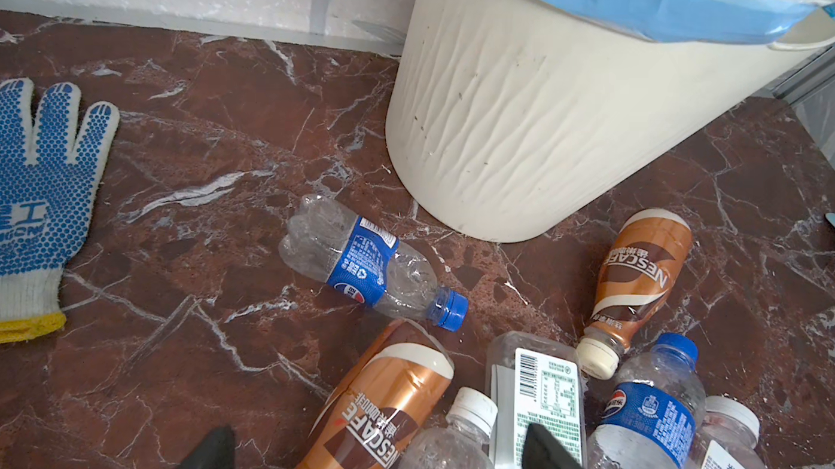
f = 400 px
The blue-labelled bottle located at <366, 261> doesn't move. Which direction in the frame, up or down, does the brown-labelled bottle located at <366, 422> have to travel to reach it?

Up

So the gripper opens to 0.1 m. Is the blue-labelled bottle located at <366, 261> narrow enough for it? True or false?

True

